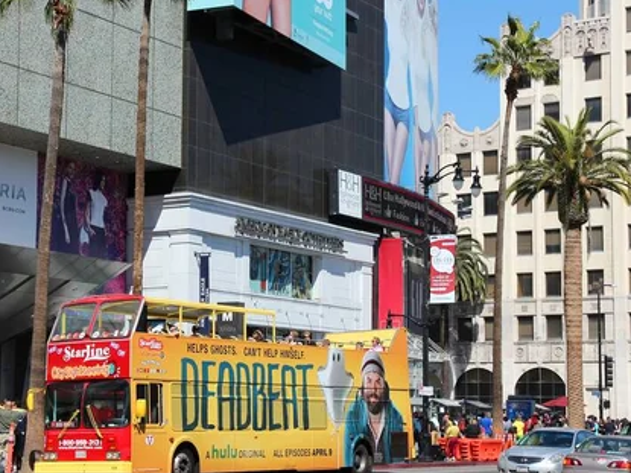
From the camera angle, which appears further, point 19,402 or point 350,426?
point 19,402

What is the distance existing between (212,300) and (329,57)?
12.5 m

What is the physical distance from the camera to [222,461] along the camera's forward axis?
30842 mm

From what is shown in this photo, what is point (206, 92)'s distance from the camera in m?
49.3

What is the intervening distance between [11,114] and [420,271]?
1198 inches

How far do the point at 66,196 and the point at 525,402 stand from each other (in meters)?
38.5

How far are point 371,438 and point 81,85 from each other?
1613cm

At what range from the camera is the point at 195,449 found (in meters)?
30.1

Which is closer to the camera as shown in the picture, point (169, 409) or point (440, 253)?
point (169, 409)

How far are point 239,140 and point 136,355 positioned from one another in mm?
23593

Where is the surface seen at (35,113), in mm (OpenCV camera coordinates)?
(-8883, -3912, 41513)

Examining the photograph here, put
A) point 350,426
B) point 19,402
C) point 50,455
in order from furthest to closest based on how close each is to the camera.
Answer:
point 19,402 → point 350,426 → point 50,455

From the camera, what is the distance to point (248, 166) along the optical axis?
51.4 meters

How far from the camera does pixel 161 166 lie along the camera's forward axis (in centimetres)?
4807

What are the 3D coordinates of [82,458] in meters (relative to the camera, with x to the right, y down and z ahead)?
(-5.10, 4.87, 28.59)

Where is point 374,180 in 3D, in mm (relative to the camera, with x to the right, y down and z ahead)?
(2718, -2580, 60309)

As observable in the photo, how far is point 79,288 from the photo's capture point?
143ft

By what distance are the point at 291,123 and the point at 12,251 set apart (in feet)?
62.6

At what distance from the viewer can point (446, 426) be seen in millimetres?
55013

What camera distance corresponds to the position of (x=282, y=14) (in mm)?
51134

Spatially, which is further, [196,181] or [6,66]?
[196,181]

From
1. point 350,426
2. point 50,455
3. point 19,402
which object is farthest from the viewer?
point 19,402

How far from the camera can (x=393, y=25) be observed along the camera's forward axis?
214 feet
